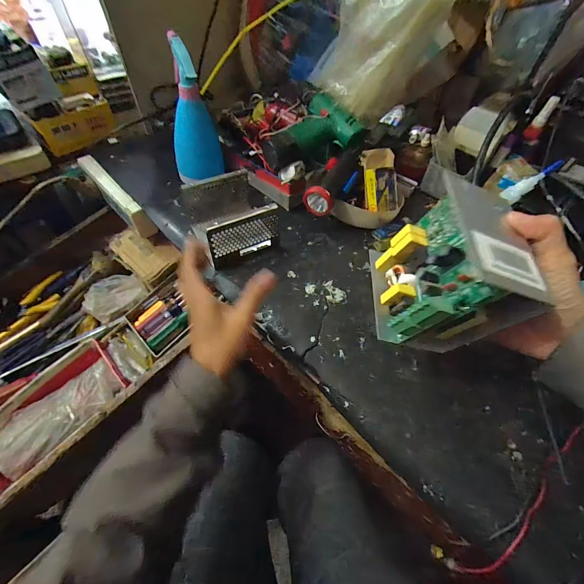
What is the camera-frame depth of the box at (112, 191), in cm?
55.0
